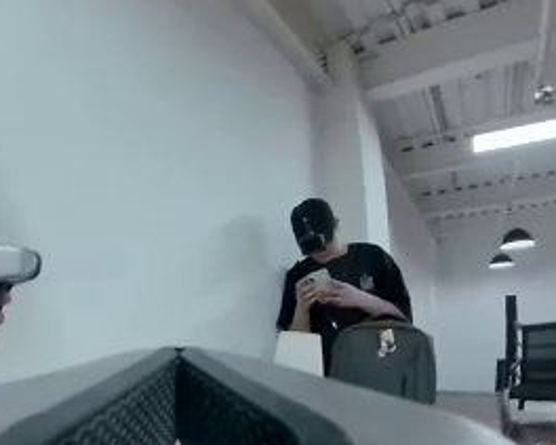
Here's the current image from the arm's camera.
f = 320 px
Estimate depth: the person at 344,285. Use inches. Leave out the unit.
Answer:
46.0
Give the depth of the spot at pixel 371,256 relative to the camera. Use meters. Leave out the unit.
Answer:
1.365
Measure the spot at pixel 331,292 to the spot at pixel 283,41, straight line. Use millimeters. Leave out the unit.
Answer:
1389
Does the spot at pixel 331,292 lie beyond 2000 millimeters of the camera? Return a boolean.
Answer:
false
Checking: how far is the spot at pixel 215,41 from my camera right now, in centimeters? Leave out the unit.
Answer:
122.2
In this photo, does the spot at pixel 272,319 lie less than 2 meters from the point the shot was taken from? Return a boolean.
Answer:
true
